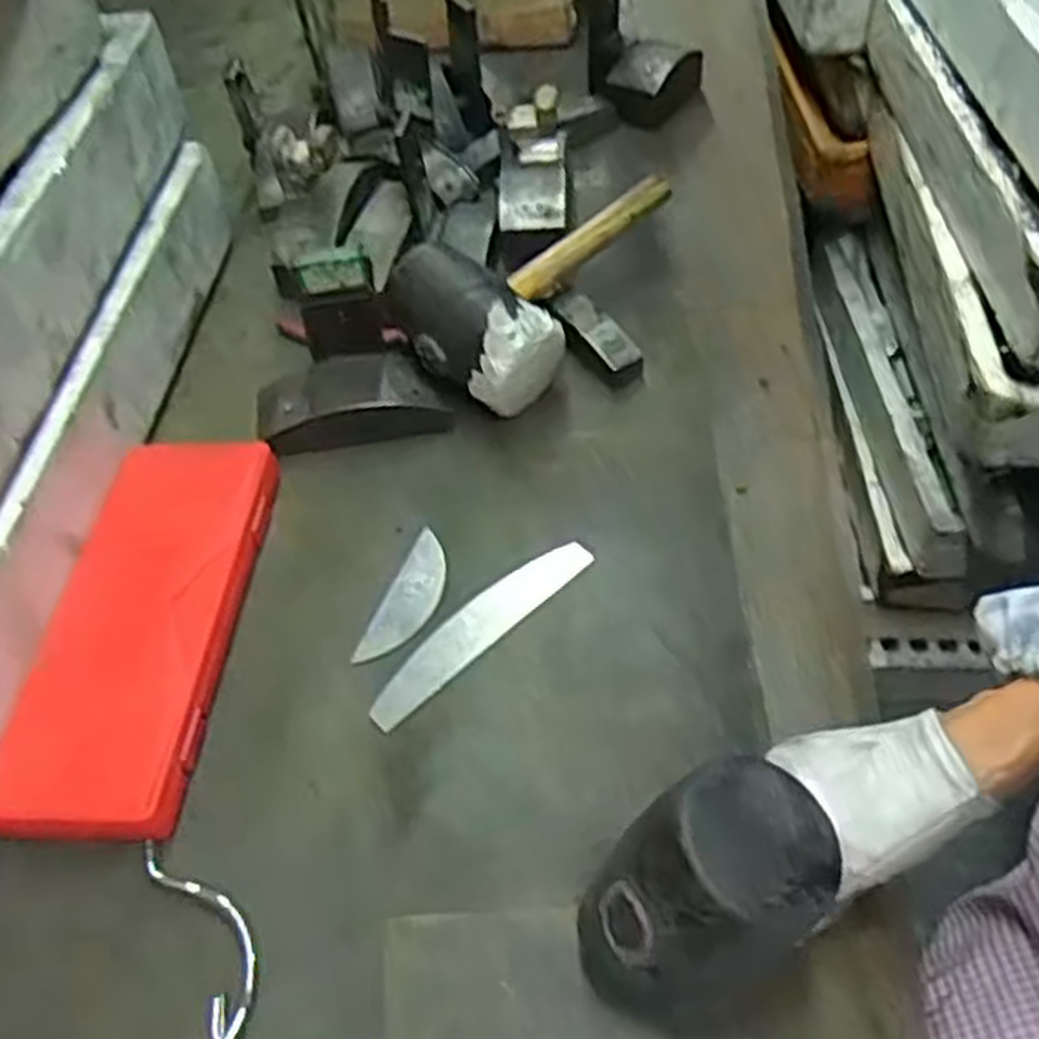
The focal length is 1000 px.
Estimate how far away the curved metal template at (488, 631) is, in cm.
56.9
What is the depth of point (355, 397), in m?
0.667
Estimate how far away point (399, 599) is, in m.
0.583
